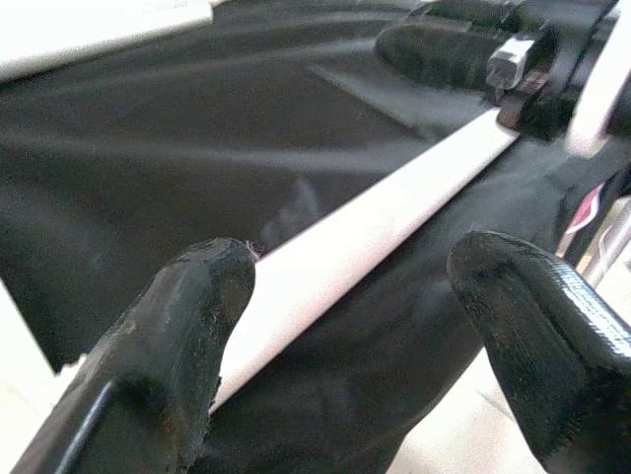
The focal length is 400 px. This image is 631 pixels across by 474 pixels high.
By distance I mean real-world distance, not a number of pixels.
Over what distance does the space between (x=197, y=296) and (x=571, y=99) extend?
158 mm

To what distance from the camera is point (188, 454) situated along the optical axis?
0.221 ft

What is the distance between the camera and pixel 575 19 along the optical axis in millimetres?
147

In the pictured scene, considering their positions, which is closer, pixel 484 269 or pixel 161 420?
pixel 161 420

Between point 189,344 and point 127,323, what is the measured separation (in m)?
0.010

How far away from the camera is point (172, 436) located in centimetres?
6.2

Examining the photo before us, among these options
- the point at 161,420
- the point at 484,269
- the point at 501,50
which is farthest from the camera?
the point at 501,50

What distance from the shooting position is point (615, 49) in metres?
0.135

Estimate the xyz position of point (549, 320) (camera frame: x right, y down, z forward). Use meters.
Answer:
(0.037, 0.014, 0.065)

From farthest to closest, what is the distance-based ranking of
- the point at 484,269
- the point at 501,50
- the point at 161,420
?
the point at 501,50, the point at 484,269, the point at 161,420

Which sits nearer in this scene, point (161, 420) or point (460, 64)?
point (161, 420)

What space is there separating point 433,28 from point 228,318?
167 millimetres

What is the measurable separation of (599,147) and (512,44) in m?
0.052

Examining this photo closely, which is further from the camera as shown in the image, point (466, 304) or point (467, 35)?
point (467, 35)

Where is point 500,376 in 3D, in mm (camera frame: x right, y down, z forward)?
(36, 28, 80)

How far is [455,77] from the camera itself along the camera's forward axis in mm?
183

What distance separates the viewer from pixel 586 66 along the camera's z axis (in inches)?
5.80

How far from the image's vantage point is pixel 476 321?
91mm

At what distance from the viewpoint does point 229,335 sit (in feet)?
0.284

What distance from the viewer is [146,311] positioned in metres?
0.063

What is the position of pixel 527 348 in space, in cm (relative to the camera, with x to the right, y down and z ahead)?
(3.6, 1.9, 7.0)

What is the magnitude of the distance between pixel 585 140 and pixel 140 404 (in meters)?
0.169

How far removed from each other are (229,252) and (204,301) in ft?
0.060
